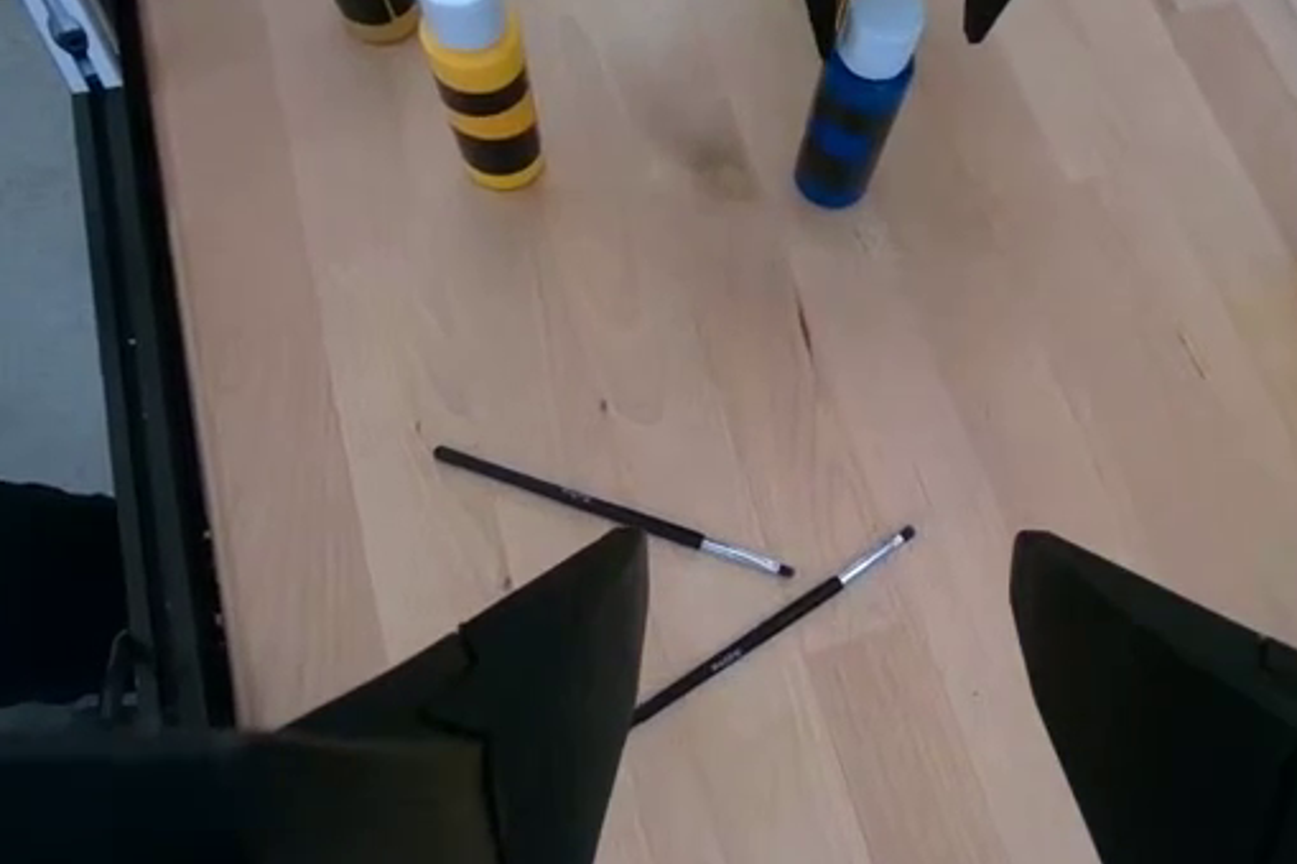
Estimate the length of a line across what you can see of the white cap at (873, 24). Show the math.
True span ≈ 2.5 cm
Endpoints: (847, 18), (919, 36)
Apparent span = √((919 - 847)² + (36 - 18)²) = 74 px
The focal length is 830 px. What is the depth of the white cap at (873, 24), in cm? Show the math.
Distance = focal length × true span / apparent span = 830 × 2.5 / 74 = 28.0 cm
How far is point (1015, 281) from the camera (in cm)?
36.6
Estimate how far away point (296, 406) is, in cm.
31.2
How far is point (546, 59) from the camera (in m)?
0.372
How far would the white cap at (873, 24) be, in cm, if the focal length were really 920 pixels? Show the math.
Distance = focal length × true span / apparent span = 920 × 2.5 / 74 = 31.1 cm
